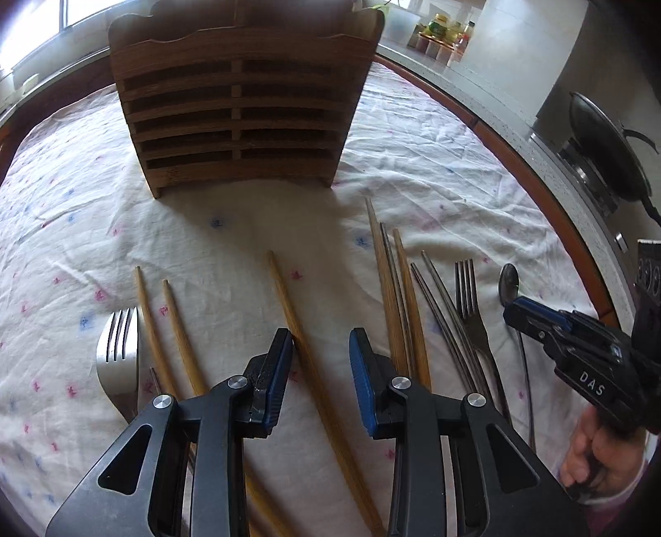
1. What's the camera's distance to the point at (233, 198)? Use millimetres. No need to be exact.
166 millimeters
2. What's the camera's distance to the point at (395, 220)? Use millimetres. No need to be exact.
185 millimeters
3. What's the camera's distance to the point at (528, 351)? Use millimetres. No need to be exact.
149 millimeters
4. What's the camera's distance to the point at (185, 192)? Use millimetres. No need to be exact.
162 millimeters
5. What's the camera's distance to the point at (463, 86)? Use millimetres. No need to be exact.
417 millimeters
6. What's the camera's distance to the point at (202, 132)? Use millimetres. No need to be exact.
130 millimeters
